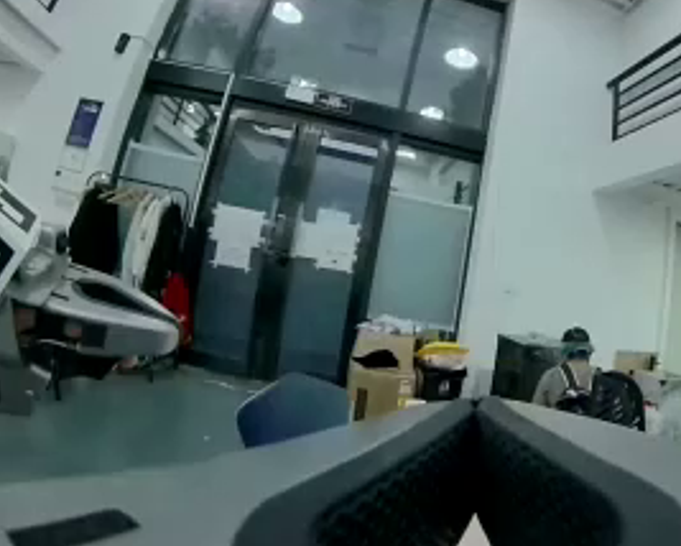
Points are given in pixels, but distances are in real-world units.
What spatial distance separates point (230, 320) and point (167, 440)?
1.500m

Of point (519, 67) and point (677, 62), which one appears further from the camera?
point (519, 67)

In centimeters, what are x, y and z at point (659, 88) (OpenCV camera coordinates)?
(281.0, -168.2, 242.2)

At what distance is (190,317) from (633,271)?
4.367 meters

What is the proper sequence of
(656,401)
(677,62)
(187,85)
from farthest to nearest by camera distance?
(187,85), (656,401), (677,62)

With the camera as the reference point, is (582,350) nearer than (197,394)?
Yes

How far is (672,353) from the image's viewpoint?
3362mm

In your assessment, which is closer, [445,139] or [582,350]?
[582,350]

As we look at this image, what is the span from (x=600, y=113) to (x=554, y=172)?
0.962 m

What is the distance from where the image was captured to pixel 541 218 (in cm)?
331.7

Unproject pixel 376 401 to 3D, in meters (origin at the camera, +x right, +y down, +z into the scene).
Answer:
(0.228, 0.946, 2.847)

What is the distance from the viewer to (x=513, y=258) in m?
3.346

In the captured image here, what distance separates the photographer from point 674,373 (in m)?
3.364

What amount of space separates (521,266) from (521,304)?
1.212 feet

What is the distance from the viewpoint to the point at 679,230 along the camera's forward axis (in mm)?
3344

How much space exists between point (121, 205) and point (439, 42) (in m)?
3.463

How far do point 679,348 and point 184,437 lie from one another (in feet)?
16.162

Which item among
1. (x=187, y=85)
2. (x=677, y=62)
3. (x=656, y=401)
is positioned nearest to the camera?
(x=677, y=62)

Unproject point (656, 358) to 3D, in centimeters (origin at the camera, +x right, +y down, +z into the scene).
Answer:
(329.0, 107.7, 322.5)

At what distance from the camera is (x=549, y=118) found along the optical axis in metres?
3.274

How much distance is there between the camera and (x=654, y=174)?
2409mm

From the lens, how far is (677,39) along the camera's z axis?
210.3cm

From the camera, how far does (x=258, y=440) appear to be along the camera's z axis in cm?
137.9
